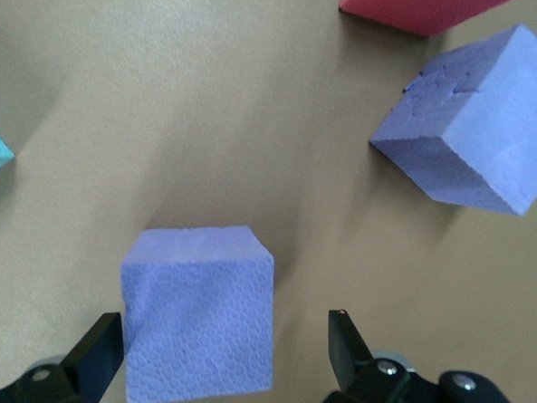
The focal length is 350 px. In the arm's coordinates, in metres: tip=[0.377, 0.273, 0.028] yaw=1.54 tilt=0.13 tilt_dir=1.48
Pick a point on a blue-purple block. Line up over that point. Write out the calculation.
Blue-purple block: pixel (197, 284)
Where the gripper would land: (226, 314)
Error right in the image ≈ -0.012 m
Error up in the image ≈ 0.027 m
Image right, in the arm's axes = (cos(yaw), sin(yaw)) = (cos(1.54), sin(1.54)) = (0.031, 1.000)
Image up, in the arm's axes = (-sin(yaw), cos(yaw)) = (-1.000, 0.031)
Move = error right · image right + error up · image up = -0.012 · (0.031, 1.000) + 0.027 · (-1.000, 0.031) = (-0.027, -0.011) m
New position = tip + move = (0.377, 0.273) + (-0.027, -0.011) = (0.350, 0.262) m
Length of the move = √((-0.027)² + (-0.011)²) = 0.029 m
Lined up before the move (within 0.02 m)? 0.029 ≥ 0.02, so no
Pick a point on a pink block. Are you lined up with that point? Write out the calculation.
Pink block: pixel (425, 2)
Where the gripper would land: (226, 314)
Error right in the image ≈ 0.097 m
Error up in the image ≈ 0.144 m
Image right, in the arm's axes = (cos(yaw), sin(yaw)) = (cos(1.54), sin(1.54)) = (0.031, 1.000)
Image up, in the arm's axes = (-sin(yaw), cos(yaw)) = (-1.000, 0.031)
Move = error right · image right + error up · image up = 0.097 · (0.031, 1.000) + 0.144 · (-1.000, 0.031) = (-0.141, 0.101) m
New position = tip + move = (0.377, 0.273) + (-0.141, 0.101) = (0.236, 0.374) m
Length of the move = √((-0.141)² + 0.101²) = 0.173 m
Lined up (within 0.02 m)? 0.173 ≥ 0.02, so no
